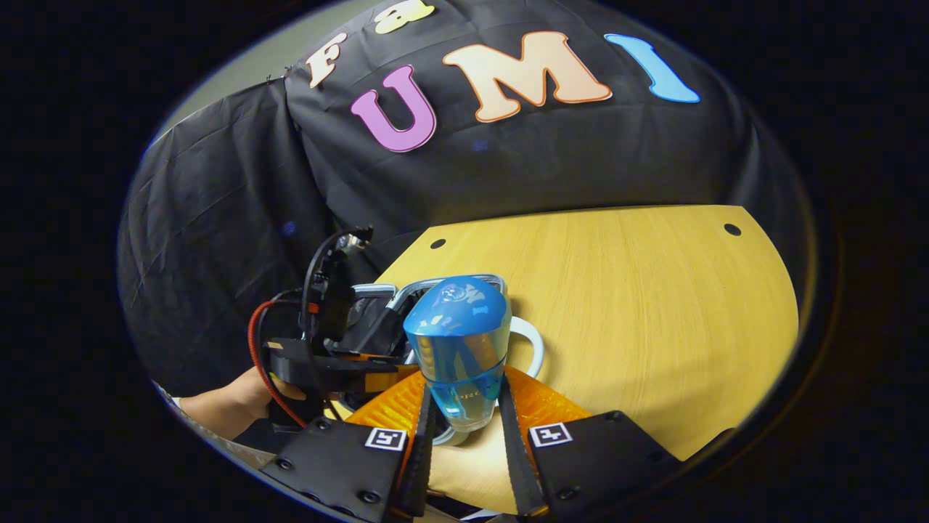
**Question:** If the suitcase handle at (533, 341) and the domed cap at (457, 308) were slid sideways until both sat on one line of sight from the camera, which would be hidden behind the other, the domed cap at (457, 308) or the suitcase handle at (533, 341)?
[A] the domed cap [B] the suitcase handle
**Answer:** B

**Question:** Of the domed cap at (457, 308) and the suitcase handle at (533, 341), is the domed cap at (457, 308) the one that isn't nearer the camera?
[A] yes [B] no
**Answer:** B

